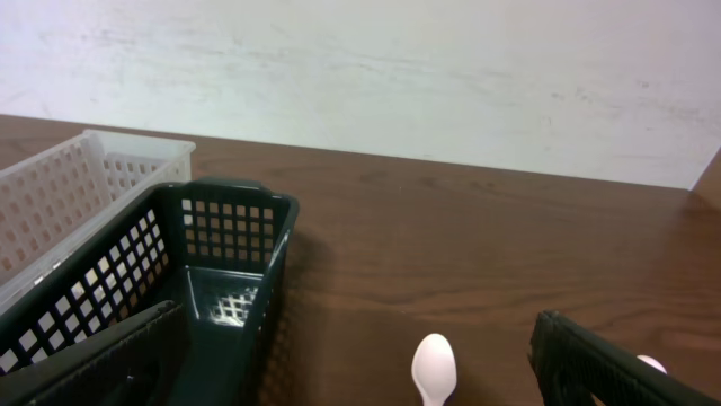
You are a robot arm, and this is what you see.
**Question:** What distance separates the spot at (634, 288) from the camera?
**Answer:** The spot at (634, 288) sits about 15.1 inches away.

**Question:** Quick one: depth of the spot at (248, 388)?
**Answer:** The spot at (248, 388) sits about 9.7 inches away.

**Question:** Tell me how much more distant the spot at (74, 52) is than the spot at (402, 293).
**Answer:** Around 8.3 inches, I think.

